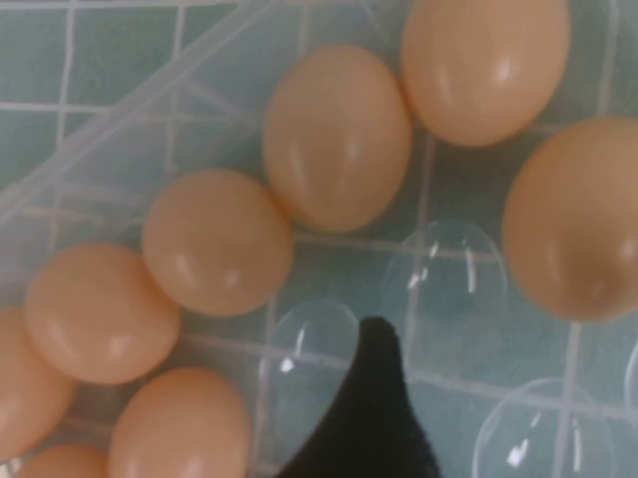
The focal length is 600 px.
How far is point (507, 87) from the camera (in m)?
0.155
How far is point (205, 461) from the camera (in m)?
0.178
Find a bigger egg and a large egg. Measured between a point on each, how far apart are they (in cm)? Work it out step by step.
Bigger egg: pixel (570, 221), depth ~ 14.4 cm
Large egg: pixel (337, 128), depth ~ 16.1 cm
Gap in the image plane ~ 6.0 cm
Depth gap = 16.1 - 14.4 = 1.7 cm
Total distance = sqrt(gap in the image plane**2 + depth gap**2) = sqrt(6.0**2 + 1.7**2) = 6.2 cm
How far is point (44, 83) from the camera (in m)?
0.242
